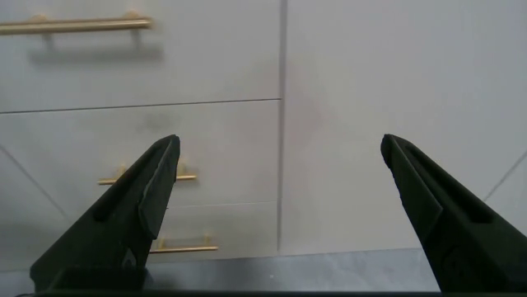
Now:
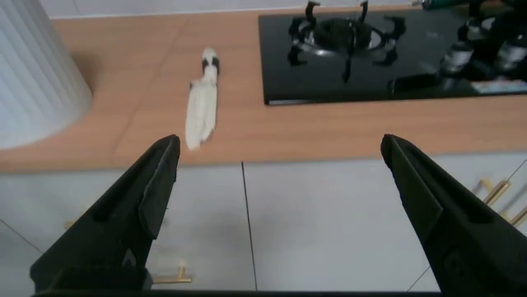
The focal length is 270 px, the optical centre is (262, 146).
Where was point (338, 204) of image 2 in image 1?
[417, 25]
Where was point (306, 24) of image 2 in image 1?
out of view
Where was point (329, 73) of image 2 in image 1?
out of view
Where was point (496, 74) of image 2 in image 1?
out of view
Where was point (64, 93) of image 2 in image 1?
out of view
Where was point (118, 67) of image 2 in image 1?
out of view
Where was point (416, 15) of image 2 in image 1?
out of view
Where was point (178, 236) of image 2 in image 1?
[169, 105]
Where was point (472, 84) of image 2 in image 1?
out of view
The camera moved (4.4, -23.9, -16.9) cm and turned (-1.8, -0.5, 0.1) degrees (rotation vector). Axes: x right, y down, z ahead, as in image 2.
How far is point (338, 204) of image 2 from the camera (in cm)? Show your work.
Match in image 1: (417, 25)
Lens distortion: small
With the camera's turn undone = (417, 25) rotated by (1.8, 0.5, -0.1) degrees = (422, 14)
Disparity in y = 14 - 204 = -190 px
Pixels from centre = 14 - 146 = -132 px
Depth = (focal length × move down - pixels from centre × move ahead) / disparity = (270 × (-23.9) - (-132) × (-16.9)) / (-190) = (-6453 - 2230.8) / (-190) = -8683.8 / (-190) = 45.7 cm
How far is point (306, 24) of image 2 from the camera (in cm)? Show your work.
Match in image 1: out of view, so can't triangulate
Depth ≈ 61.8 cm
